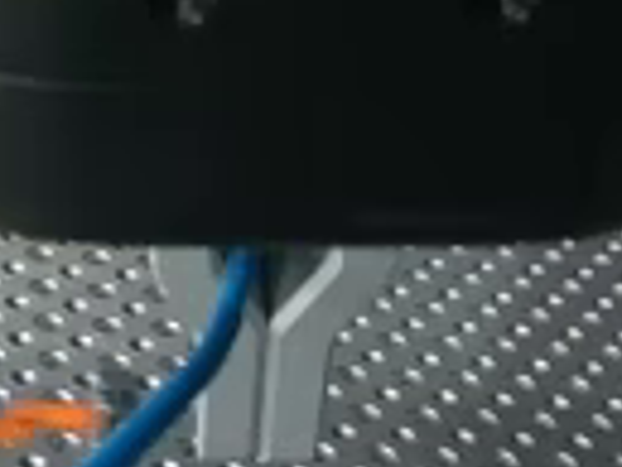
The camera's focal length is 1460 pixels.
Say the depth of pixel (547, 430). 48.6 cm.
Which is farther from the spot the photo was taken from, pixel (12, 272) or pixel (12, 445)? Pixel (12, 272) is further away.
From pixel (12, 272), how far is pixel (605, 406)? It's about 20.6 cm.
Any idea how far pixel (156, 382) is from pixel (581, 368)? Straight line: 15.5 cm.
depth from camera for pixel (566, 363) Somewhere near 52.1 cm.
